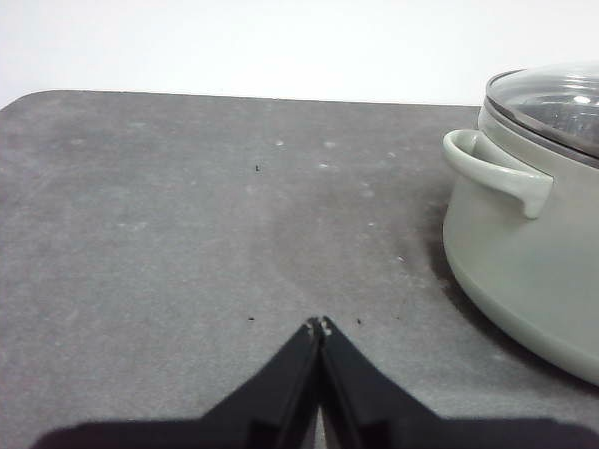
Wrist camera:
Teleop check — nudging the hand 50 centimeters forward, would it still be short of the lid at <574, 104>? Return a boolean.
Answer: False
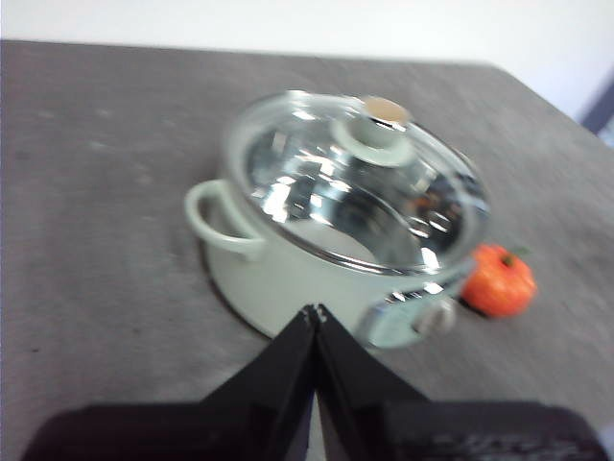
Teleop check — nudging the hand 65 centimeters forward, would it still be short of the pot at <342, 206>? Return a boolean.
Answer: False
